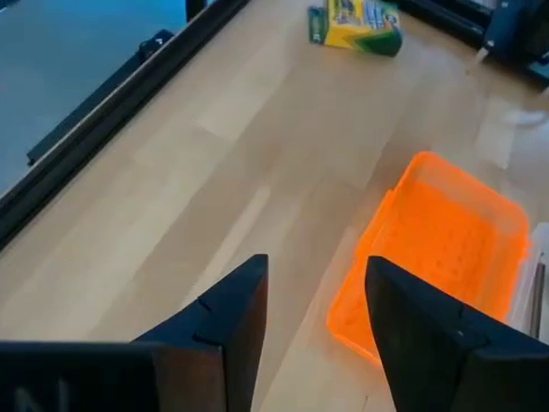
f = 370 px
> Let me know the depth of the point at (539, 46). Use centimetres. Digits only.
48.4
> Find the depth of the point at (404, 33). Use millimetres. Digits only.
514
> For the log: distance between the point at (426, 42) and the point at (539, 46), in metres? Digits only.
0.146
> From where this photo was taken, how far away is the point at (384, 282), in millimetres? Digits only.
87
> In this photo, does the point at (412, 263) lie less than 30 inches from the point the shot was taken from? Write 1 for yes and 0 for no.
1
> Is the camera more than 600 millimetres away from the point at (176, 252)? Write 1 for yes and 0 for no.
0
